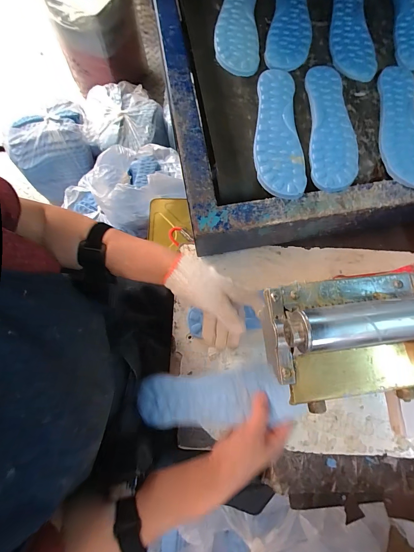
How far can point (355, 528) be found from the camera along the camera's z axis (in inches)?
19.83

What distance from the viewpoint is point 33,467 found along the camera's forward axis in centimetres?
23.4

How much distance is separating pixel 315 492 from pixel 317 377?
12.16 inches

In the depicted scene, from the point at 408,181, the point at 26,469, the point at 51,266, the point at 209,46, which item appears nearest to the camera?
the point at 26,469

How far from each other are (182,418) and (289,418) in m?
0.139

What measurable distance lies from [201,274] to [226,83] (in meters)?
0.361

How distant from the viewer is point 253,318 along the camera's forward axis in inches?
19.21

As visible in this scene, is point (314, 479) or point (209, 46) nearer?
point (314, 479)

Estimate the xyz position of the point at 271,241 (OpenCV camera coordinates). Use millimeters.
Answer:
(116, -62, 502)

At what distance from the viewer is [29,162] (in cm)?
103.6

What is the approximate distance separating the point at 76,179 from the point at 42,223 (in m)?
0.830

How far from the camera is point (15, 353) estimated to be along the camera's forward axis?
0.233m

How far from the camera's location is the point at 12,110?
1.610 m

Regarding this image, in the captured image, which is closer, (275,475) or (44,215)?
(44,215)

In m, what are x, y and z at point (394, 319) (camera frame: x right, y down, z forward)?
(0.167, 0.039, 0.246)

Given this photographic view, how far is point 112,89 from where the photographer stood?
41.81 inches

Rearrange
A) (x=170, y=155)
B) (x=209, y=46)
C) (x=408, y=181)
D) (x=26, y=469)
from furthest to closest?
(x=170, y=155) → (x=209, y=46) → (x=408, y=181) → (x=26, y=469)

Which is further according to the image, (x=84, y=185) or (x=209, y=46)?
(x=84, y=185)

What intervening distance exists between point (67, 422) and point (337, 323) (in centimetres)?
25.7

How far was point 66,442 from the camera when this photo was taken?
0.255m

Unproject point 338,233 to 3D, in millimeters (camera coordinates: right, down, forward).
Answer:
(246, -78, 520)

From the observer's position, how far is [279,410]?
348 mm

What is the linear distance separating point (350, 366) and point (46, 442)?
29.3 centimetres
